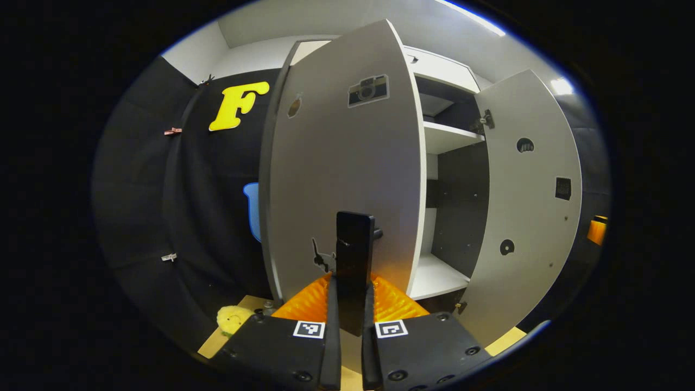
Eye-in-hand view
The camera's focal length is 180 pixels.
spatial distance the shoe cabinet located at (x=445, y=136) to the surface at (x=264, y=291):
1.023 m
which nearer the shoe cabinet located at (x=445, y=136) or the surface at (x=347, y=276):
the surface at (x=347, y=276)
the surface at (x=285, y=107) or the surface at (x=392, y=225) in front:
the surface at (x=392, y=225)
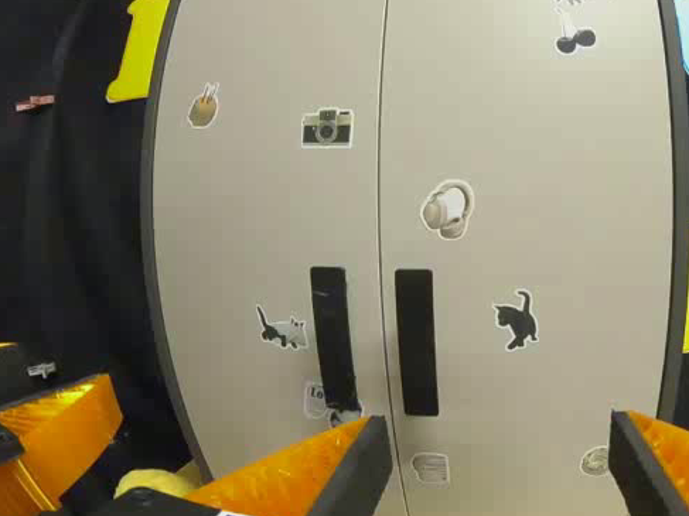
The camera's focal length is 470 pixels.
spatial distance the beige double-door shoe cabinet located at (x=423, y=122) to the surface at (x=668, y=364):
0.319 m
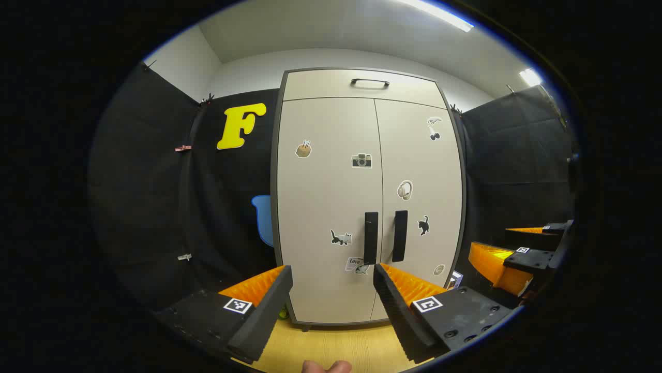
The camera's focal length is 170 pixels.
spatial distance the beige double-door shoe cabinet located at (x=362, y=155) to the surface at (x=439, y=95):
0.387 m
